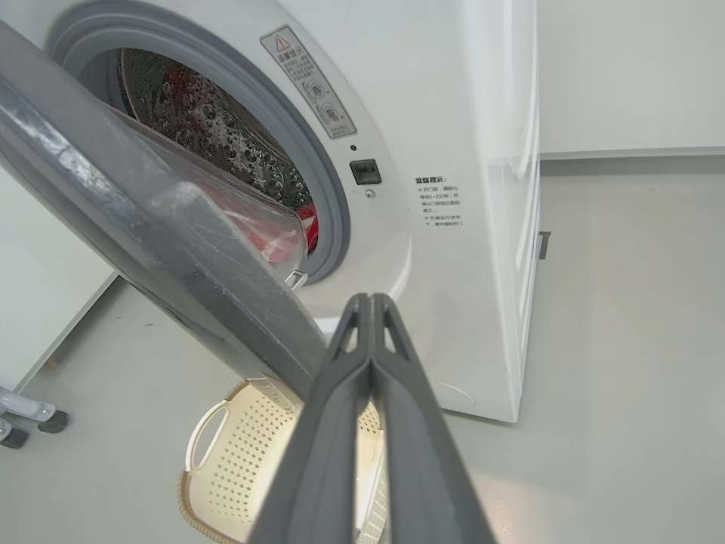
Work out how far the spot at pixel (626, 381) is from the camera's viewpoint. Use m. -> Approximately 0.518 m.
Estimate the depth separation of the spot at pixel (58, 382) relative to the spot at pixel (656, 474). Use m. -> Approximately 0.485 m.
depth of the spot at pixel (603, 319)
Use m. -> Approximately 0.596 m.
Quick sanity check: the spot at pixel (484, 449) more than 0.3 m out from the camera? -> Yes.
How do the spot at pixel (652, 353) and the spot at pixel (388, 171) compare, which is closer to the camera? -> The spot at pixel (388, 171).
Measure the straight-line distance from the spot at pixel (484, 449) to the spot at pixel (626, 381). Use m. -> Approximately 0.227 m.
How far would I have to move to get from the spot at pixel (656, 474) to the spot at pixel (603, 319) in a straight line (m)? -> Approximately 0.242 m.
